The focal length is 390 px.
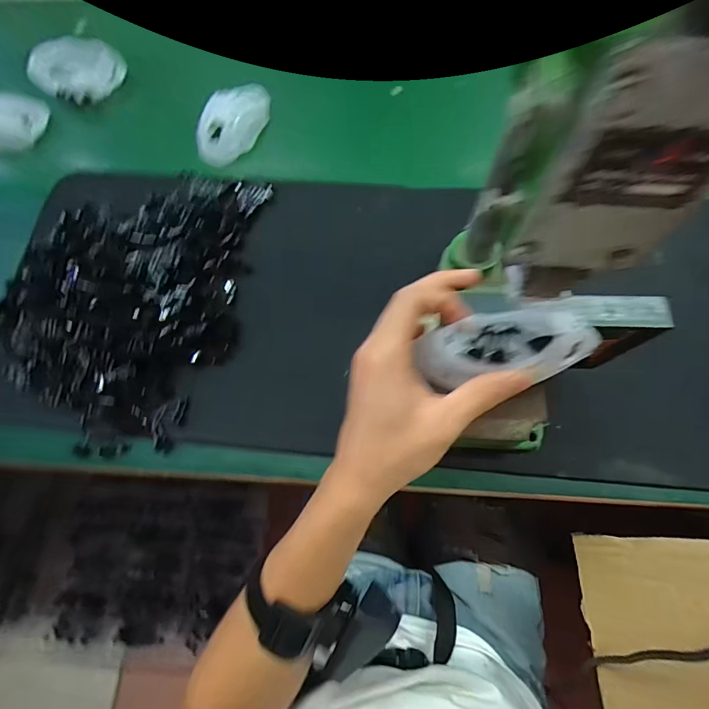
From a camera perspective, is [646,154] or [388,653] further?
[388,653]

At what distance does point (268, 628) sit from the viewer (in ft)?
0.844

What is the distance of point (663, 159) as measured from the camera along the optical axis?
0.116 m

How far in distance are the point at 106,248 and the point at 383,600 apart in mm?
408

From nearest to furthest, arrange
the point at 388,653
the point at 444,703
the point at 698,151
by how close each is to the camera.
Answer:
the point at 698,151, the point at 444,703, the point at 388,653

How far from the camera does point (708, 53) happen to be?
0.092 meters

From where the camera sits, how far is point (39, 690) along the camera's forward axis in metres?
0.894

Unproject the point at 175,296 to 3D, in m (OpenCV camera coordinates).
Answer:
(-0.172, -0.056, 0.379)

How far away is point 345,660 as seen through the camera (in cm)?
27.0

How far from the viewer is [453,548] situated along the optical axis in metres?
0.490

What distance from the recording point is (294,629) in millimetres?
253

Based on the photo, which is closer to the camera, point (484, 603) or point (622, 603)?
point (622, 603)

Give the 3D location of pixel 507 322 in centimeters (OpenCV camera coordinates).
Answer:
(9.2, -1.9, 23.6)

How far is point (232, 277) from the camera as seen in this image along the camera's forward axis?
1.336 ft

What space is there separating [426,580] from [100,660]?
89.5 cm

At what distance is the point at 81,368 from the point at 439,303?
13.32 inches

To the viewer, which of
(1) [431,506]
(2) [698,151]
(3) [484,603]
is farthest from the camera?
(1) [431,506]

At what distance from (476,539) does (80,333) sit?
487mm

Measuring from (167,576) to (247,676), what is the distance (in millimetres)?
807

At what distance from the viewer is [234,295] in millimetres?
406

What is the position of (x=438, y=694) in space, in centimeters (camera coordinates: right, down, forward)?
(7.1, 28.7, 33.1)

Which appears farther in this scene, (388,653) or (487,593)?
(487,593)

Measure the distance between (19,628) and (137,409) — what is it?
0.915 metres
